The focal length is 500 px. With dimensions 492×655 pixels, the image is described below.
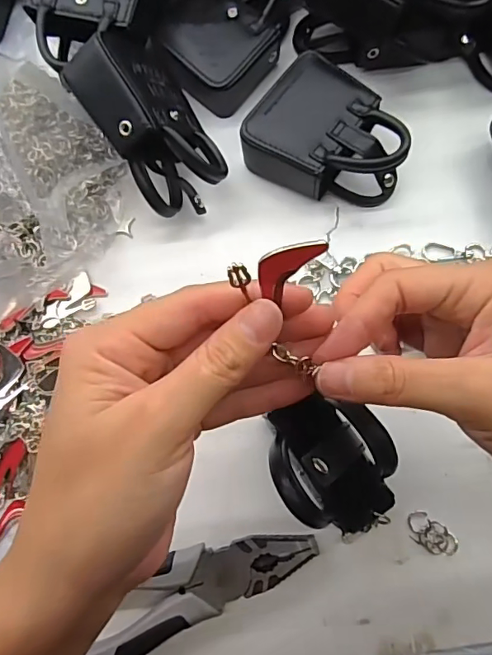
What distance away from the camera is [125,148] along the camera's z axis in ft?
0.94

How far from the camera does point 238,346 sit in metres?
0.17

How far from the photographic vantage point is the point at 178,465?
16.2 cm

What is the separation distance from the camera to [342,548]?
284 mm

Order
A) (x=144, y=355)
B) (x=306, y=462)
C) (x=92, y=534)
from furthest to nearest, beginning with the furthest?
(x=306, y=462) > (x=144, y=355) > (x=92, y=534)

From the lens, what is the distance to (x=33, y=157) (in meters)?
0.32

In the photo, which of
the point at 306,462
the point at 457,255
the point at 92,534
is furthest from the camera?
the point at 457,255

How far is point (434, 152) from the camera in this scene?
335mm

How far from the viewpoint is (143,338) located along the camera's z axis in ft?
0.57

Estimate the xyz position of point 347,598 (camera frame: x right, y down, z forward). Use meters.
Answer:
(0.056, 0.151, 0.278)

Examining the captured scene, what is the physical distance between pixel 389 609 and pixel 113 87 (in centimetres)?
32.3

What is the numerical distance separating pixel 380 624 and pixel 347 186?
0.26 m

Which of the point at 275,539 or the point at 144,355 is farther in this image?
the point at 275,539

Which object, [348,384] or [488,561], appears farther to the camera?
[488,561]

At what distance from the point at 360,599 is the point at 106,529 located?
0.618ft

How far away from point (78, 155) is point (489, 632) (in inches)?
14.71

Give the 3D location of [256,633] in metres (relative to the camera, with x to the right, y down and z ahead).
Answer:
(0.006, 0.176, 0.288)

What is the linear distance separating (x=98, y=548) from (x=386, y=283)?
0.14 meters

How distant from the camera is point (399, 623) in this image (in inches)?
10.68

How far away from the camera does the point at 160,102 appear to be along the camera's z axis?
0.29m

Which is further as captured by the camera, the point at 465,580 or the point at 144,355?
the point at 465,580

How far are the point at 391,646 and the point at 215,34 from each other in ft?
1.26

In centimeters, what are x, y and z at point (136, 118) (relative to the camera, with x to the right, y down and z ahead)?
(-6.1, -11.6, 27.7)
